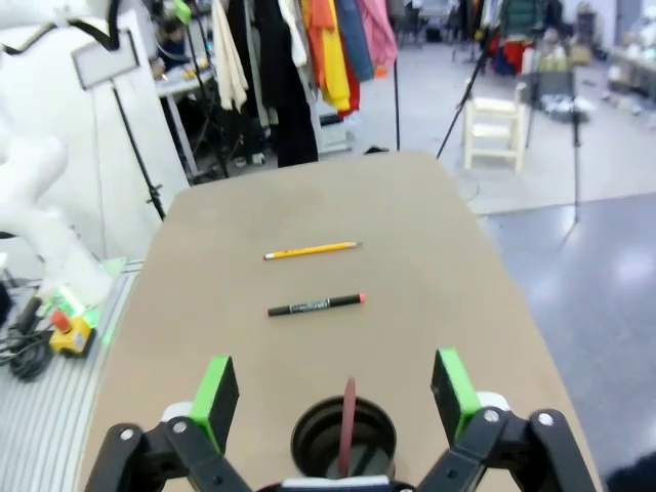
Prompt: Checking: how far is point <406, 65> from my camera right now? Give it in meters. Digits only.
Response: 5.022

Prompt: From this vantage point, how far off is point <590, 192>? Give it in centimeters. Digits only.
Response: 209.2

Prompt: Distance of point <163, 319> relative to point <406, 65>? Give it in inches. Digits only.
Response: 218.9

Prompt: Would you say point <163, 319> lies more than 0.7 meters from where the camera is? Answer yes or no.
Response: No

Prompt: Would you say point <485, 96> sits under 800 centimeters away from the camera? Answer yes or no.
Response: Yes

